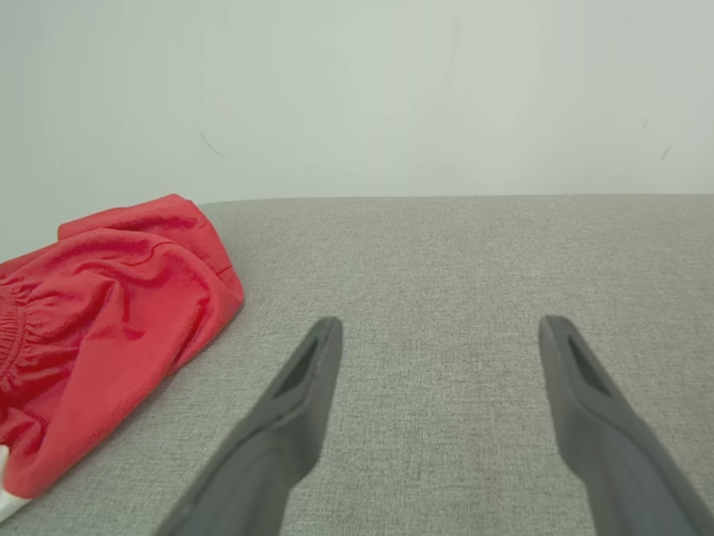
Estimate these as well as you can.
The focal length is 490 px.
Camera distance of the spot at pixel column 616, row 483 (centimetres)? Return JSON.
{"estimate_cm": 6}

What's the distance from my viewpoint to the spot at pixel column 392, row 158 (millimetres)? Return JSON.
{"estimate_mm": 639}

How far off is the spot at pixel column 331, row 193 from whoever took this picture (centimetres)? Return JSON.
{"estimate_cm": 67}

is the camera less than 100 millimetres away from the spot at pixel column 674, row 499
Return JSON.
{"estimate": true}

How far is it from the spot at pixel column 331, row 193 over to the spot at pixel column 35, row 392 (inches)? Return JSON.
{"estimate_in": 18}

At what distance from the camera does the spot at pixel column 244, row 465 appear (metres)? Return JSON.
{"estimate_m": 0.07}

